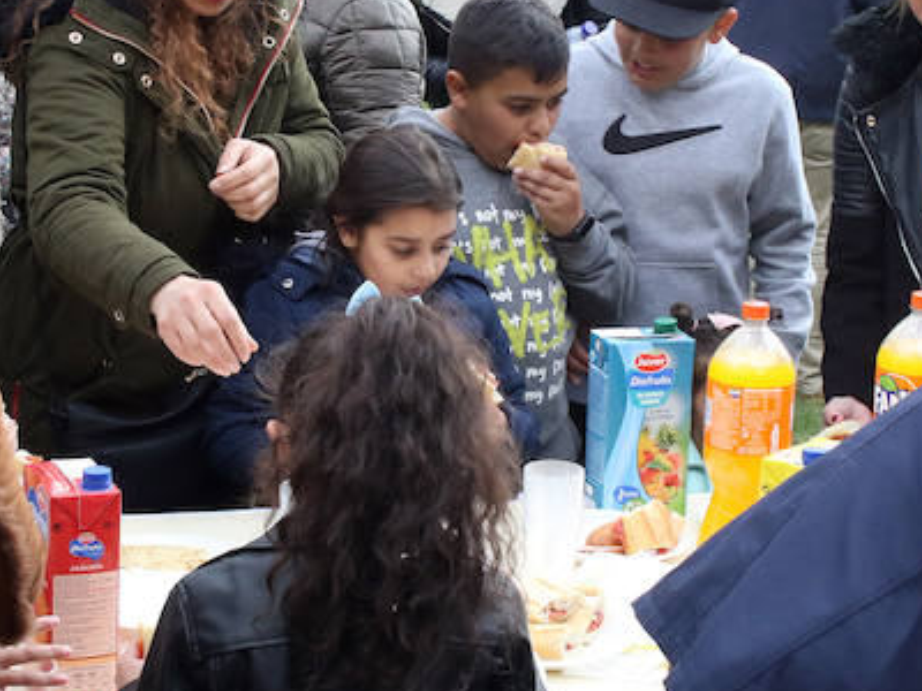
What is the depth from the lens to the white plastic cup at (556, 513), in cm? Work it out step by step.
Opposite edges: (550, 459), (554, 580)
Physical span across the line of sight ≈ 19.4 cm
Span in the image = sqrt((554 - 550)^2 + (580 - 459)^2) = 121 px
Focal length ≈ 1830 px
Distance = focal length * physical span / span in the image = 1830 * 19.4 / 121 = 293.4 cm
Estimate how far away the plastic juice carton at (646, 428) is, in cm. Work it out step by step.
Opposite edges: (641, 327), (634, 508)
Physical span across the line of sight ≈ 31.8 cm
Span in the image = sqrt((641 - 634)^2 + (508 - 327)^2) = 181 px
Distance = focal length * physical span / span in the image = 1830 * 31.8 / 181 = 321.5 cm
